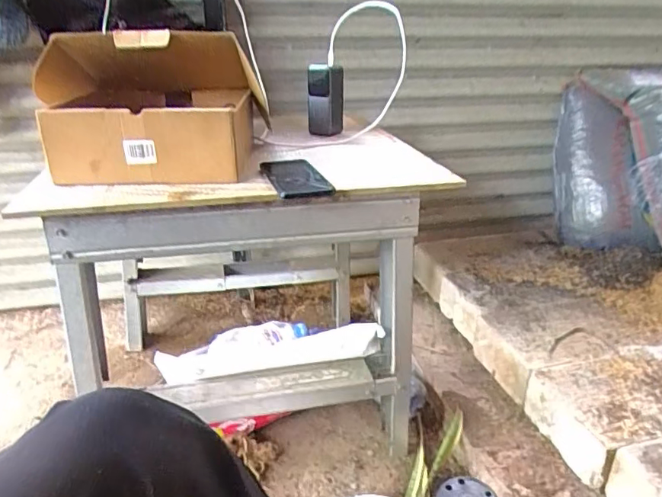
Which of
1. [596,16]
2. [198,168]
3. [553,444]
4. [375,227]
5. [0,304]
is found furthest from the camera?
[596,16]

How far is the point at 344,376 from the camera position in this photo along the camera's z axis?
2.922 feet

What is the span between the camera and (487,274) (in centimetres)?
133.3

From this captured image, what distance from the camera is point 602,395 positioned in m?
0.904

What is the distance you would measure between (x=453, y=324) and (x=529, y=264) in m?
0.296

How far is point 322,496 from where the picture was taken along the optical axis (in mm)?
897

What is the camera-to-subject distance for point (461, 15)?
1261 millimetres

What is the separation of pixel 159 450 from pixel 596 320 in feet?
3.419

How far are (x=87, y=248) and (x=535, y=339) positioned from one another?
86.2 centimetres

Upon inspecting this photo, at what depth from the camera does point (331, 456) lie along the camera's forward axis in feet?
3.161

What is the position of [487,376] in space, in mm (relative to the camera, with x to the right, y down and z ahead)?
(335, 272, 1102)

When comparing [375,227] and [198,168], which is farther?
[375,227]

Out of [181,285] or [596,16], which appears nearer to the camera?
[181,285]

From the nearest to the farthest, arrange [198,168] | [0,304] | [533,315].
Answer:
[198,168] < [533,315] < [0,304]

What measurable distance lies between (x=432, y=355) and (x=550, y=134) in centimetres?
83.2

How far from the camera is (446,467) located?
0.937m

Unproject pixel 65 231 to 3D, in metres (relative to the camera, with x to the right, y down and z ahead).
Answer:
(-0.333, -0.021, 0.649)

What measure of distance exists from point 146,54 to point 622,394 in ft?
3.075

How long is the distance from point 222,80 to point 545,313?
84.6 cm

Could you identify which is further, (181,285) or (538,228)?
(538,228)

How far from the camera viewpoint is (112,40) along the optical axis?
0.669 m

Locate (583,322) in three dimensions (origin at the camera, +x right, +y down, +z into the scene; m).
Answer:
(0.550, 0.162, 1.128)

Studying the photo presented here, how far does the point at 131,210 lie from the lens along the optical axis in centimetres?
65.3
